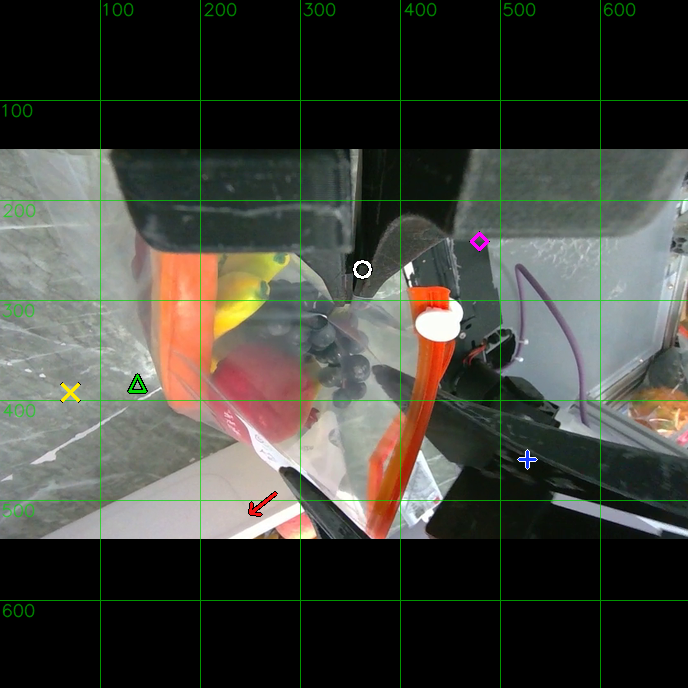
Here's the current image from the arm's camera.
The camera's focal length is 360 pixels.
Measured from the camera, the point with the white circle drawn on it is 4 inches away.
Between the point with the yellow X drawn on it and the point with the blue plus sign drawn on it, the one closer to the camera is the point with the blue plus sign drawn on it.
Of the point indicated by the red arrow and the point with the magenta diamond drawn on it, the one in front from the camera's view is the point indicated by the red arrow.
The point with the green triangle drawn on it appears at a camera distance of 14 inches.
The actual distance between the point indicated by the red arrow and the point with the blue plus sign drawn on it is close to 10 inches.
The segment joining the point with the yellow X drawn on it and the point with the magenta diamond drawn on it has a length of 19 inches.
